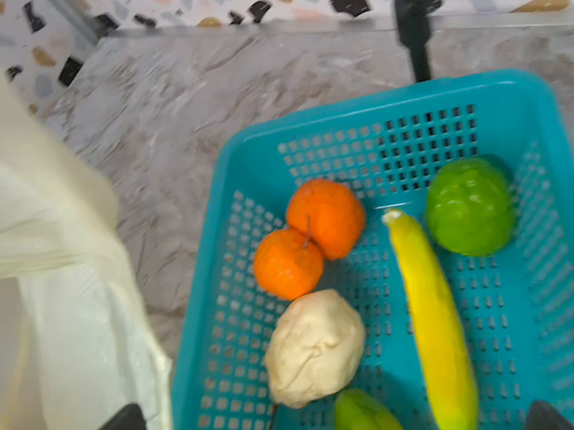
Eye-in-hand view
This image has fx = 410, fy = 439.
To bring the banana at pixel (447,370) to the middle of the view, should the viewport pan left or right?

Right.

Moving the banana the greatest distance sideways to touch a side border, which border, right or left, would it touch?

Left.

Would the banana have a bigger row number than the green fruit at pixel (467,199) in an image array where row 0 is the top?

Yes.

